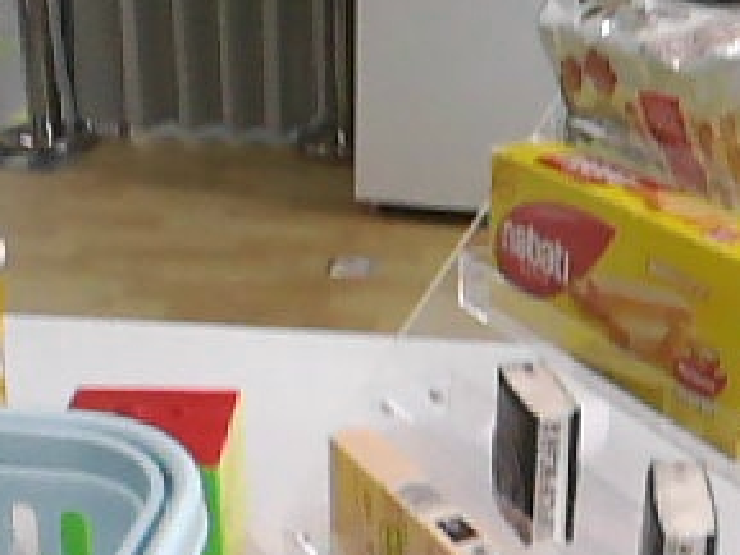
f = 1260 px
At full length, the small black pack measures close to 83 mm.
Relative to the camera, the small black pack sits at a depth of 559 mm.
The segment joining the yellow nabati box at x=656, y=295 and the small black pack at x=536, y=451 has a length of 86 mm.
